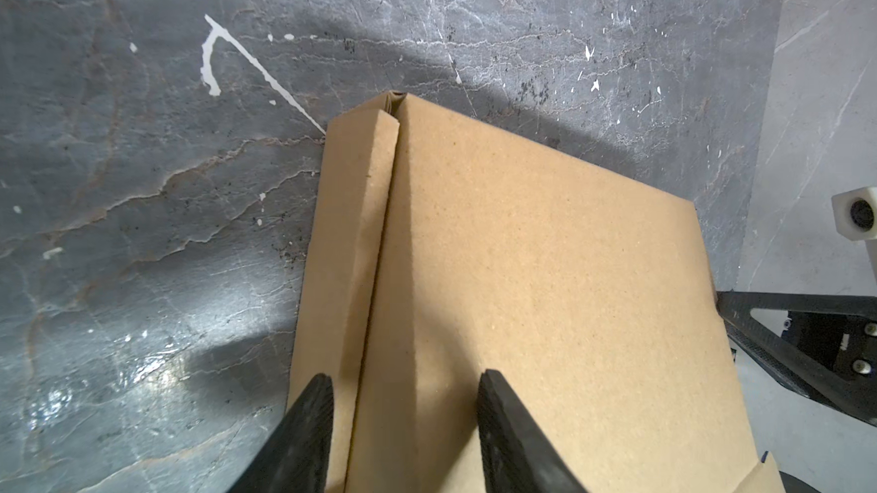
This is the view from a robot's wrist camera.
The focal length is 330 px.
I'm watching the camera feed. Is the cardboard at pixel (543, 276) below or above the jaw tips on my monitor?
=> Above.
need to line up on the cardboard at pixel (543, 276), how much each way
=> Right by 5.1 cm and up by 1.1 cm.
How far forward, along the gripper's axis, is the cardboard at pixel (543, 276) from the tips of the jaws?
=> 3.7 cm.
